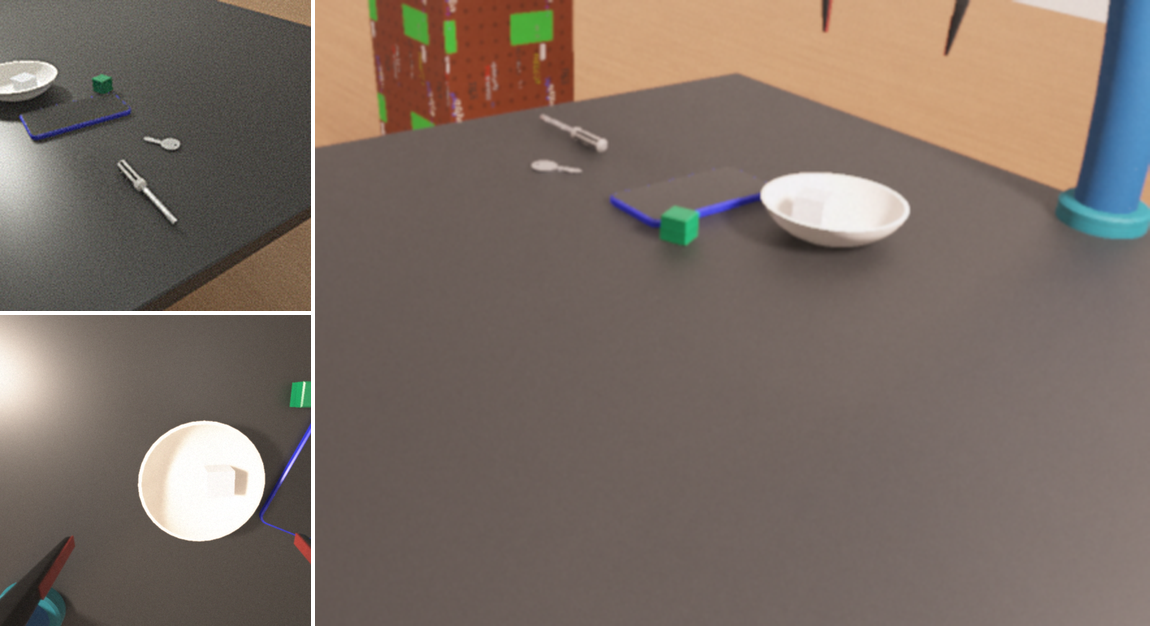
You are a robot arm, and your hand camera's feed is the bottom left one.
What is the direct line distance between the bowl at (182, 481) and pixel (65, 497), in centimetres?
approximately 14.4 cm

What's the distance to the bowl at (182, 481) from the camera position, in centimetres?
approximately 29.4 cm

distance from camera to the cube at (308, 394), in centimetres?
approximately 24.4 cm

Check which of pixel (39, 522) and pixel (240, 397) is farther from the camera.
pixel (39, 522)

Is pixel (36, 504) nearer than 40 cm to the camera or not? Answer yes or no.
yes

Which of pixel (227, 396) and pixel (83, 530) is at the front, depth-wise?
pixel (227, 396)

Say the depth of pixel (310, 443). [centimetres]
approximately 27.4 cm

